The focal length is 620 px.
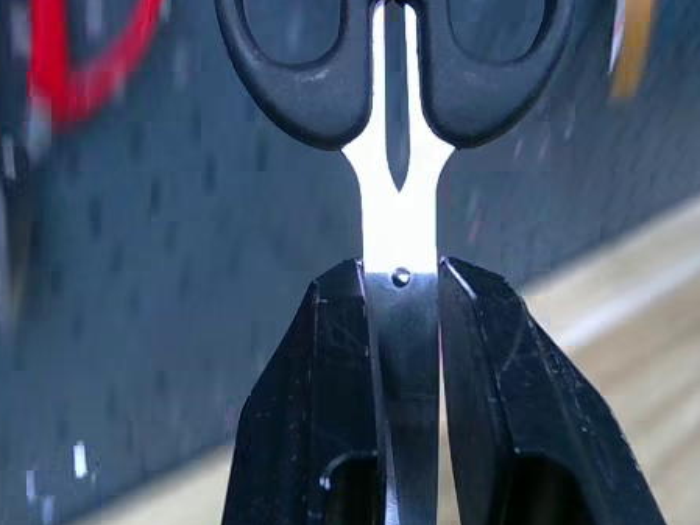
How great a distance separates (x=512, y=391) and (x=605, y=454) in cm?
1.1

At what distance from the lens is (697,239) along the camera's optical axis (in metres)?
0.45

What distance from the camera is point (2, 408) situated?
0.865 ft

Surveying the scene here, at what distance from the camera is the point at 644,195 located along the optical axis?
0.43 m

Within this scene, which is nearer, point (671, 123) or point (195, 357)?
point (195, 357)

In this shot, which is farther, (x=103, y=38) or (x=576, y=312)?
(x=576, y=312)

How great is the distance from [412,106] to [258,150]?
168 mm

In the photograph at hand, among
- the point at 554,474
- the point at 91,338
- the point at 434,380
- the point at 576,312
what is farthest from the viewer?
the point at 576,312

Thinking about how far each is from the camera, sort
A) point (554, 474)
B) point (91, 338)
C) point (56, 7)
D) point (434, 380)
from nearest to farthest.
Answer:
point (554, 474)
point (434, 380)
point (56, 7)
point (91, 338)

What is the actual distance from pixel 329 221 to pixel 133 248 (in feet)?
0.30

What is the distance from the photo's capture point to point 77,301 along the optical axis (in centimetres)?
25.5

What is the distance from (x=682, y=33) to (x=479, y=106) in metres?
0.34

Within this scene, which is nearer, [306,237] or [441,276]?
[441,276]

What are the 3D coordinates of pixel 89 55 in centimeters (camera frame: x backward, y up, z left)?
(-21.0, 7.2, 9.0)

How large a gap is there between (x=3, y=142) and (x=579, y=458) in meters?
0.21

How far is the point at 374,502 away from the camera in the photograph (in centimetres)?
6.3

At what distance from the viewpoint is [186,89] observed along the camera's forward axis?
23.4 cm

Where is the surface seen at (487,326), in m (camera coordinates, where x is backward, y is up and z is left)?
(-0.080, -0.008, -0.018)

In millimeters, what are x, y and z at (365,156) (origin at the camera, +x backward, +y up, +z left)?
(-102, 18, -3)

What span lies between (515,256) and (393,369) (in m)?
0.30

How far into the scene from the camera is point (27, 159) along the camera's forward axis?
21.3 centimetres

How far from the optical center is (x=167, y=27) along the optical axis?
0.22 meters

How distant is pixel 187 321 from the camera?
0.29 meters
